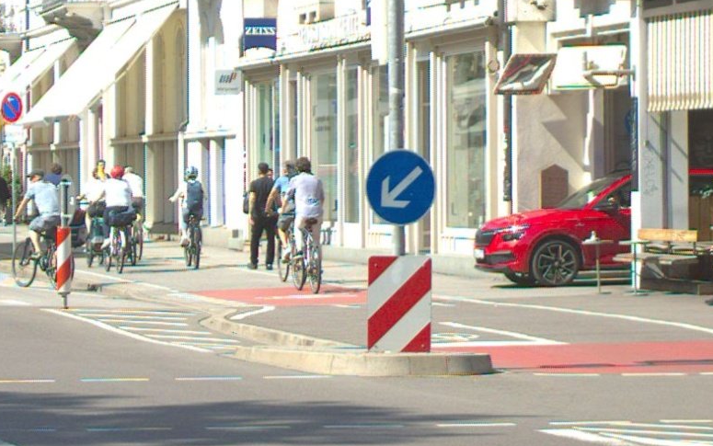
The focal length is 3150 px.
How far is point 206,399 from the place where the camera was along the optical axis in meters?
21.2

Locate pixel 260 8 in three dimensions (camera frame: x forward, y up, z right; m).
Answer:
(62.77, 4.25, -1.90)

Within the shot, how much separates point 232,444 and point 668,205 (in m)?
23.5

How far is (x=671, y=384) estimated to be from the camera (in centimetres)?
2325

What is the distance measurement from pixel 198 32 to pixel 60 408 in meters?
50.0

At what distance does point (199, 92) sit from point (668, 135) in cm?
3064

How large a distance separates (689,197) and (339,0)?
52.1 ft

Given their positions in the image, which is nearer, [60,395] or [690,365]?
[60,395]

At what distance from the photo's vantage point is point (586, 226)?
41.8m

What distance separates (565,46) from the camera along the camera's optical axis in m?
44.3

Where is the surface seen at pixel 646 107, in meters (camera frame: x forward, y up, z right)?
(44.66, 1.63, 4.08)

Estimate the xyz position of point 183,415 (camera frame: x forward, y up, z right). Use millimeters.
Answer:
(19782, -1197, -1085)

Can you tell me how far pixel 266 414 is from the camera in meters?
19.8

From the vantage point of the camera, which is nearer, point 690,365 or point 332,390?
point 332,390

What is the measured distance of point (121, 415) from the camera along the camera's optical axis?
19.7 metres

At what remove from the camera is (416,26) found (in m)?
51.0

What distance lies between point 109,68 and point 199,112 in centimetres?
442

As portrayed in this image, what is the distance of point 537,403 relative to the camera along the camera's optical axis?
68.9 ft

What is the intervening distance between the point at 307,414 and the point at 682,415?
2351mm

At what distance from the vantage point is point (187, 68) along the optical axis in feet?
235
